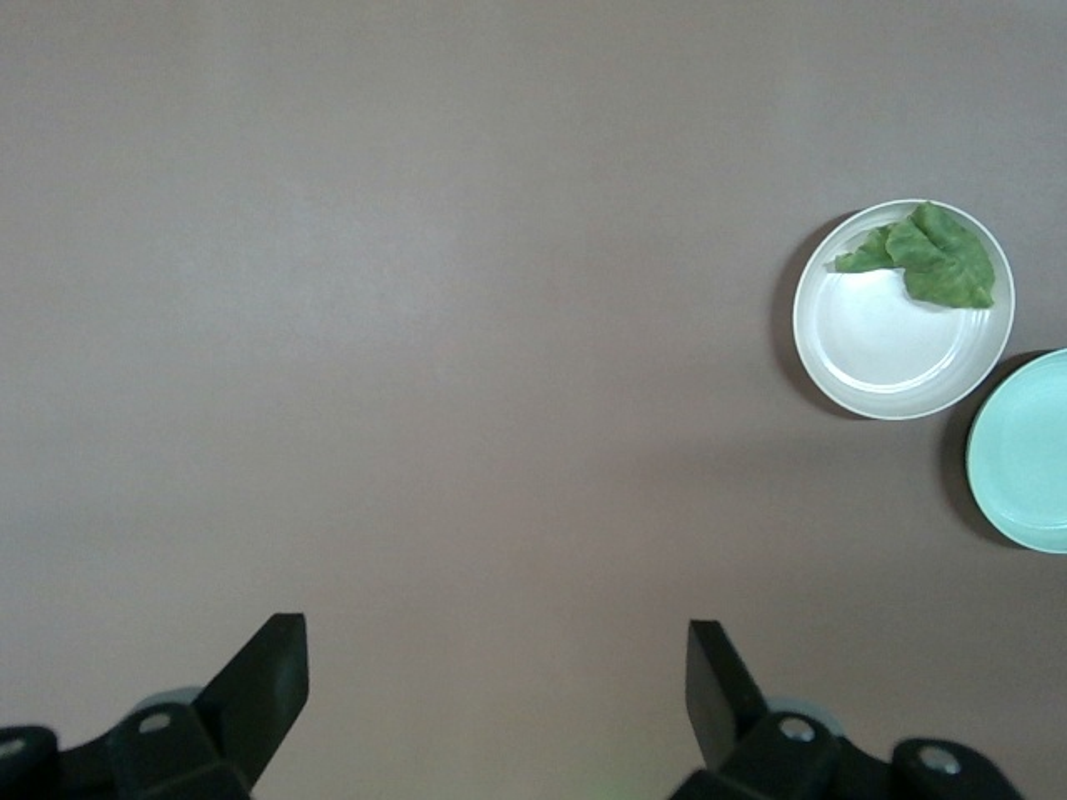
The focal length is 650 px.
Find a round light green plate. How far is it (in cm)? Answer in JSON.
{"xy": [1026, 454], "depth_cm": 61.0}
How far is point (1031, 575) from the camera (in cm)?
63.6
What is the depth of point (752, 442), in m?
0.62
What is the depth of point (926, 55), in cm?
56.9
